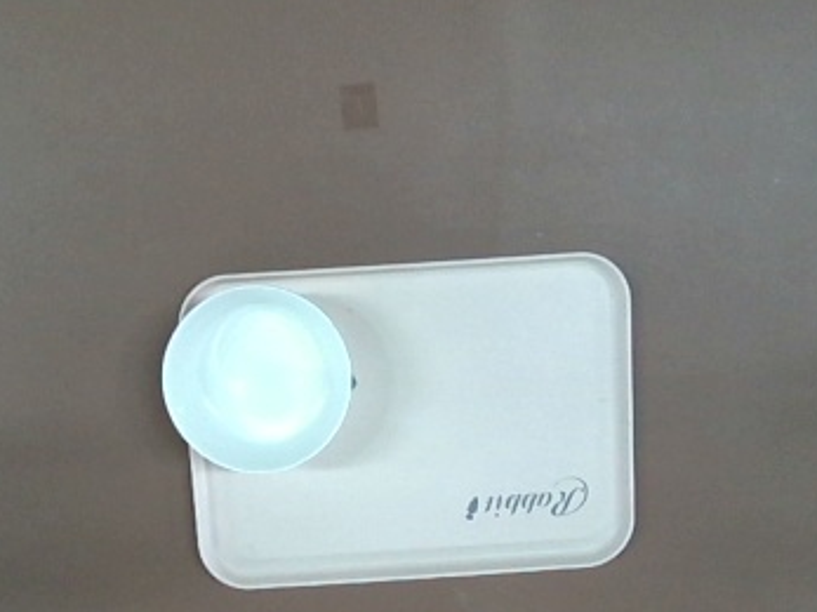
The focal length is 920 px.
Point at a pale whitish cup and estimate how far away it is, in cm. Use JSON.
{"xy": [257, 377], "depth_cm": 61.2}
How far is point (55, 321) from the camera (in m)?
0.62
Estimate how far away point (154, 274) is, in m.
0.62
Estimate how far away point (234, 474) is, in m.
0.64
